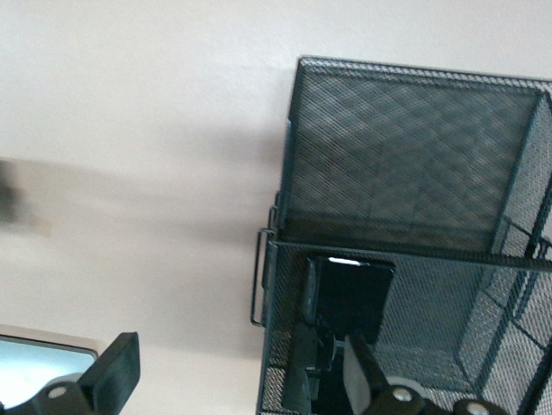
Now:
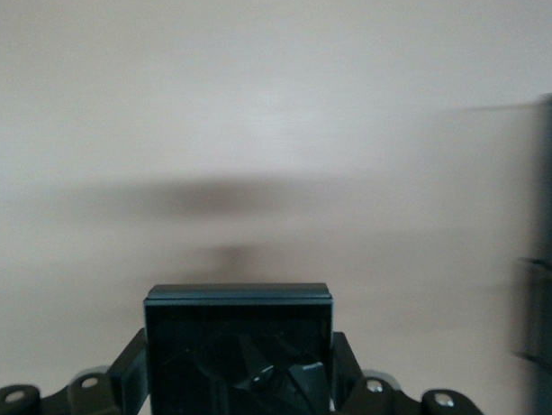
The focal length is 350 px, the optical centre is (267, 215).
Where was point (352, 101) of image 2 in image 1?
[157, 48]
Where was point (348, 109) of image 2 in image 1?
[154, 54]
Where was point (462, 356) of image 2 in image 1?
[234, 256]
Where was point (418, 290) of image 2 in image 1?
[202, 200]
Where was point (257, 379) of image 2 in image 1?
out of view
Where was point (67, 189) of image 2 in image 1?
out of view
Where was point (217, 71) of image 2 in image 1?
[61, 11]
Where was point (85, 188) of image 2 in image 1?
out of view
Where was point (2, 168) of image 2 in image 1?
out of view
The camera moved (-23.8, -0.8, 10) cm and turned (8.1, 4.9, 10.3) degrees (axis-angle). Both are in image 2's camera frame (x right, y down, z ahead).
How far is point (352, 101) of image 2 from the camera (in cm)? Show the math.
In image 1: (157, 48)
Lens distortion: small
Corrected for the turn = (157, 48) rotated by (-8.1, -4.9, -10.3) degrees = (106, 125)
Parallax in x = 106 - 352 = -246 px
Pixels from centre = 106 - 267 = -161 px
Depth = (focal length * move right - pixels from centre * move ahead) / parallax = (350 * (-23.8) - (-161) * 10) / (-246) = (-8330 - (-1610)) / (-246) = -6720 / (-246) = 27.3 cm
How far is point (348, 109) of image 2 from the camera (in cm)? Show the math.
In image 1: (154, 54)
Lens distortion: small
Corrected for the turn = (154, 54) rotated by (-8.1, -4.9, -10.3) degrees = (104, 131)
Parallax in x = 104 - 348 = -244 px
Pixels from centre = 104 - 267 = -163 px
Depth = (focal length * move right - pixels from centre * move ahead) / parallax = (350 * (-23.8) - (-163) * 10) / (-244) = (-8330 - (-1630)) / (-244) = -6700 / (-244) = 27.5 cm
